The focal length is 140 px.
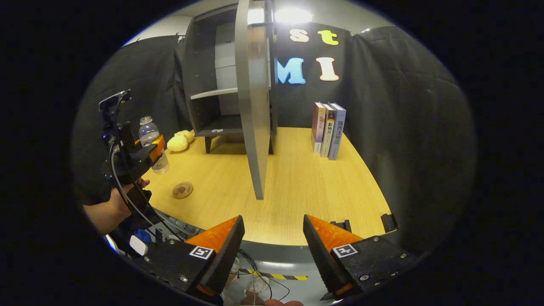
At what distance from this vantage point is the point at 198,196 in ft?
1.284

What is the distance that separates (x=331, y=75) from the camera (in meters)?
0.833

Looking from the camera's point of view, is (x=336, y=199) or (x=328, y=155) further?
(x=328, y=155)

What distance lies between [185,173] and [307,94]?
0.993m

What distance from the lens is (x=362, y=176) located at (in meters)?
0.444

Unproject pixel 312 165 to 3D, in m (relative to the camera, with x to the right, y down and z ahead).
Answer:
(0.157, 0.041, 0.523)

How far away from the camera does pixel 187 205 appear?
0.355 m

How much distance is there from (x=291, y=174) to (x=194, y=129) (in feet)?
1.534

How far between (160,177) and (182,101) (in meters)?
0.740

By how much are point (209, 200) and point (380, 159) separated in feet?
3.263

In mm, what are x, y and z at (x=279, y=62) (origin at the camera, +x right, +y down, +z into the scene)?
(54, -856, 842)

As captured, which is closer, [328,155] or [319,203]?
[319,203]

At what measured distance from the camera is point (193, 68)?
1.349 feet

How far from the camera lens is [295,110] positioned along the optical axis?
982 millimetres

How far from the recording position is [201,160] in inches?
22.07

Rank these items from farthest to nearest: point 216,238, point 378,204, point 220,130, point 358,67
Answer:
point 358,67 > point 220,130 > point 378,204 > point 216,238

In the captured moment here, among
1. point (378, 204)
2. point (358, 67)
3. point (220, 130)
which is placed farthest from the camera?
point (358, 67)

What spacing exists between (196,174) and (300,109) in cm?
86.9

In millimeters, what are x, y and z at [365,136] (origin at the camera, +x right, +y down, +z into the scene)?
(675, -165, 813)

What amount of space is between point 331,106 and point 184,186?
0.677 metres

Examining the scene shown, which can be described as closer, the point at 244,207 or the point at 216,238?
the point at 216,238

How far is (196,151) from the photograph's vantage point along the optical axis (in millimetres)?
619

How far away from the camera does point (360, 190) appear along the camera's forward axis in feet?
1.283
